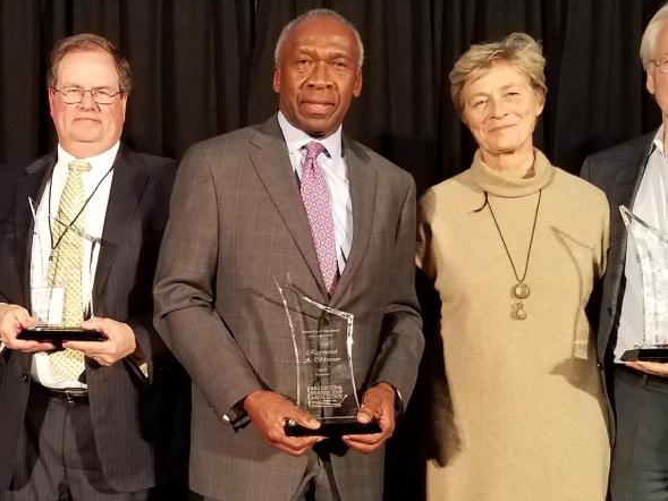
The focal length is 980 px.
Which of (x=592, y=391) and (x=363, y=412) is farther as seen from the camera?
(x=592, y=391)

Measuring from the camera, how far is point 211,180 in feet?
7.76

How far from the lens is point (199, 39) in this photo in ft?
11.6

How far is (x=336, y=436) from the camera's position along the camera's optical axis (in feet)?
7.14

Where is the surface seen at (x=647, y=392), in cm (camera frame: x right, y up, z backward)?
(81, -37, -264)

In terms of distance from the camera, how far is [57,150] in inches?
111

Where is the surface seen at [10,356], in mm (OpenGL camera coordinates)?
(-871, -287, -2604)

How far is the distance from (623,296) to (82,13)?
2.12 metres

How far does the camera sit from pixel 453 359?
2.63 metres

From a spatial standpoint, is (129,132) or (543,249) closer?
(543,249)

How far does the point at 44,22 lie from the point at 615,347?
230 centimetres

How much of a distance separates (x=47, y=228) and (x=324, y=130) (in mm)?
806

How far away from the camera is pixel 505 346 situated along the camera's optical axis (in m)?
2.56

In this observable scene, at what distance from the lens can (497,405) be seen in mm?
2560

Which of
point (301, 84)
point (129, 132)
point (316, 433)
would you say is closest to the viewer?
point (316, 433)

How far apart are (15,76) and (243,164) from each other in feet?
4.95

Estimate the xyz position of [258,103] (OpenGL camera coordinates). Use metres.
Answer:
(-0.27, 0.53, -3.51)

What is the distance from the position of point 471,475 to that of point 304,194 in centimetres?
84

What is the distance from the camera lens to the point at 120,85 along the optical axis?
2.80m

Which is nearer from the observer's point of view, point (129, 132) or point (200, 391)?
point (200, 391)

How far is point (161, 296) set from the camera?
2.32m

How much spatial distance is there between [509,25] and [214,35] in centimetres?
107

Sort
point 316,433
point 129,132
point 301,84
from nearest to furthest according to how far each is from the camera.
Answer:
1. point 316,433
2. point 301,84
3. point 129,132
